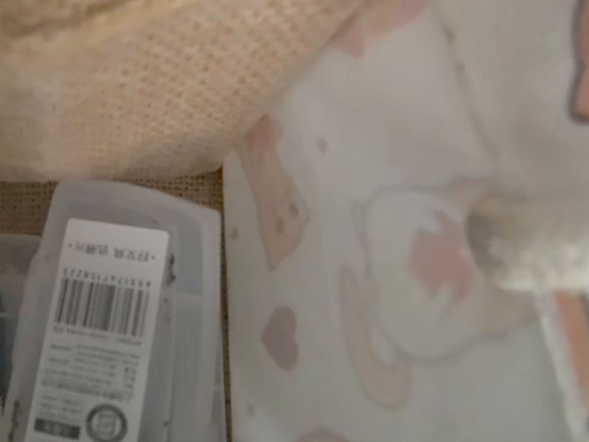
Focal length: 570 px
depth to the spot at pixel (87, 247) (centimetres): 12.2
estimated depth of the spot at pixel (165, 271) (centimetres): 12.1
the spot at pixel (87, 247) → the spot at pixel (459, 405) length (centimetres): 7.8
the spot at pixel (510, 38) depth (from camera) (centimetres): 8.4
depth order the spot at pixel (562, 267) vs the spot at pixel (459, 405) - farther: spot at pixel (459, 405)
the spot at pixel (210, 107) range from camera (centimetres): 12.2
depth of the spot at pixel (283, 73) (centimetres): 11.9
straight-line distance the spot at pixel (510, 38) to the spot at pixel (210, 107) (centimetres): 6.0
